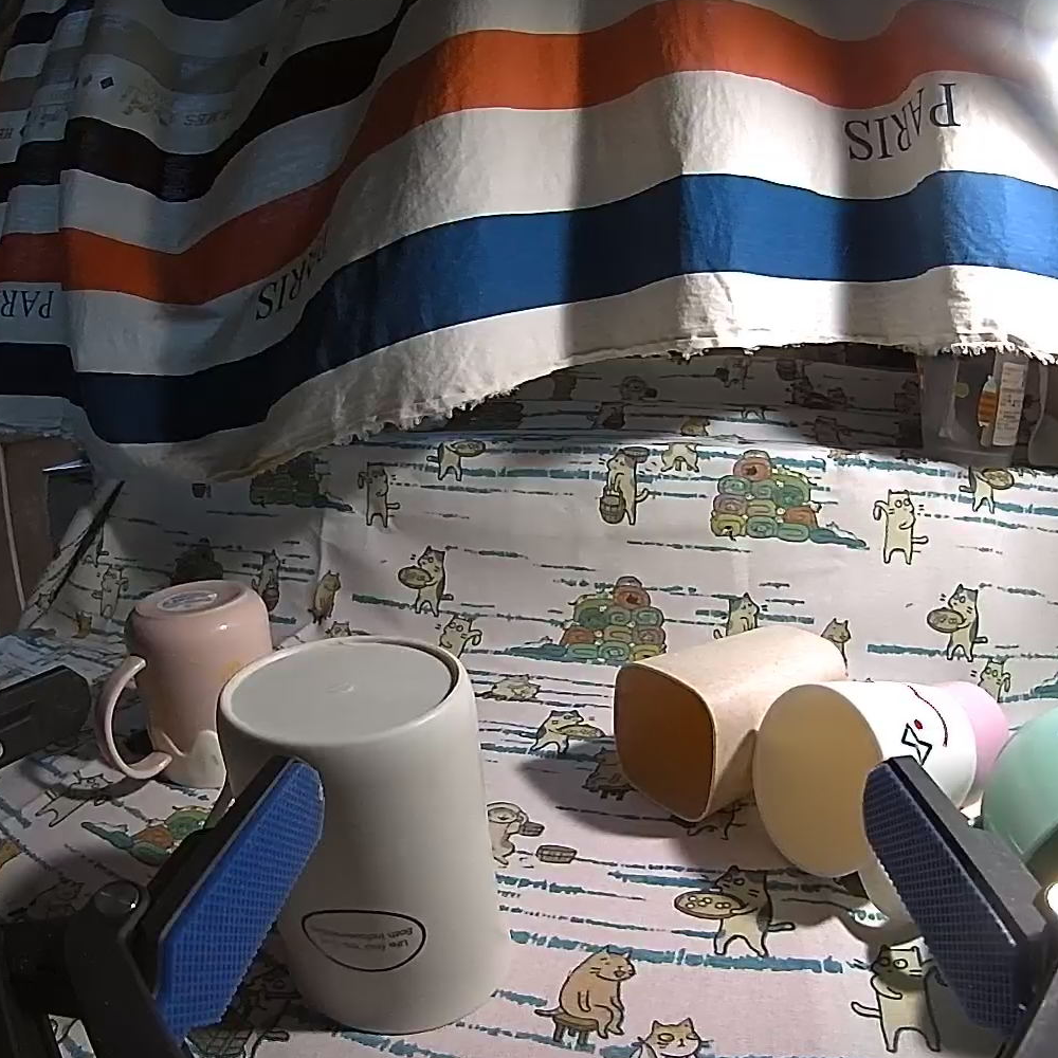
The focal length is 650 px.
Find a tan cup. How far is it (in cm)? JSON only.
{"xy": [687, 709], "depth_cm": 27.1}
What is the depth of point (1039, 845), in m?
0.157
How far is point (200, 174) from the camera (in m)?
0.474
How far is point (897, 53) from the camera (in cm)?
31.2
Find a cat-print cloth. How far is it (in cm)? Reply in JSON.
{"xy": [698, 1043], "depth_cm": 16.3}
